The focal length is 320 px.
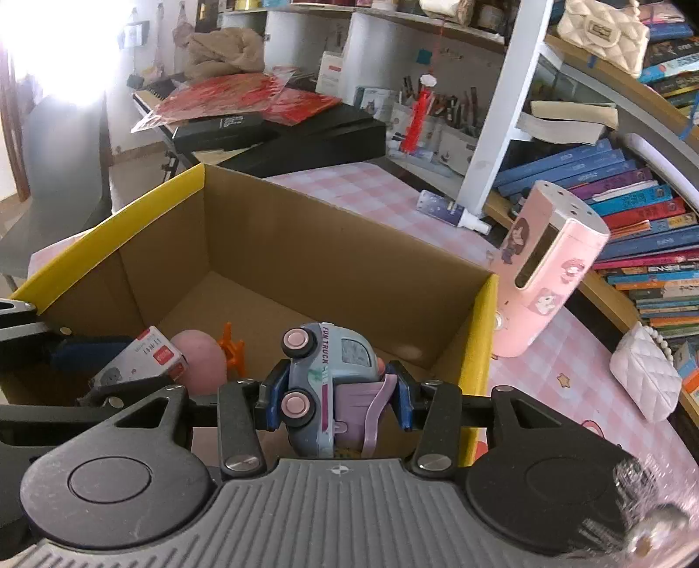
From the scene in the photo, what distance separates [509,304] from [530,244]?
0.196 ft

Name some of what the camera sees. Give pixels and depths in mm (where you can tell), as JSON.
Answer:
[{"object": "white quilted purse", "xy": [647, 376]}, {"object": "toy truck", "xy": [328, 385], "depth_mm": 112}]

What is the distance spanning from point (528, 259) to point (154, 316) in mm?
314

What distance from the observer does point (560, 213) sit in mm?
195

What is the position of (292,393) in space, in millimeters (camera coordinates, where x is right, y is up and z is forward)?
(-15, -35, 106)

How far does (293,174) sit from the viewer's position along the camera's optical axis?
1.620 ft

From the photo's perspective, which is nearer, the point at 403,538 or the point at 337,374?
the point at 403,538

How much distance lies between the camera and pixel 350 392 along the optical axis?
0.370 feet

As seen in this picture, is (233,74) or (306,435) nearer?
(306,435)

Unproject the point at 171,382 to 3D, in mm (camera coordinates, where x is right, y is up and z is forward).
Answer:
(-86, -48, 150)

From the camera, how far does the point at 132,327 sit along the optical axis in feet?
0.74

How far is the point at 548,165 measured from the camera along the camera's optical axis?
0.41 metres

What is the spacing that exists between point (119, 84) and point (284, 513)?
8.426 ft

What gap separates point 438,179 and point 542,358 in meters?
0.40

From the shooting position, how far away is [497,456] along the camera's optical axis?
0.178ft

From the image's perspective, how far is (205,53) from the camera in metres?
0.77

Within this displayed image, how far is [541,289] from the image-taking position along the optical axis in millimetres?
234

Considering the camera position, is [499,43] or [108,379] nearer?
[108,379]
